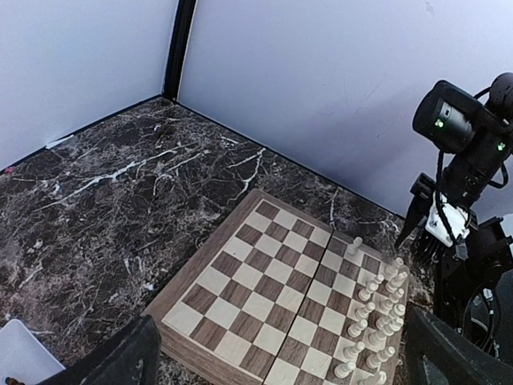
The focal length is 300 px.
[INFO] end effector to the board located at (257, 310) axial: 169 millimeters
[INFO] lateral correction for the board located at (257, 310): Left
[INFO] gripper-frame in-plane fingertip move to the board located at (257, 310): Left 25 millimeters, down 185 millimeters
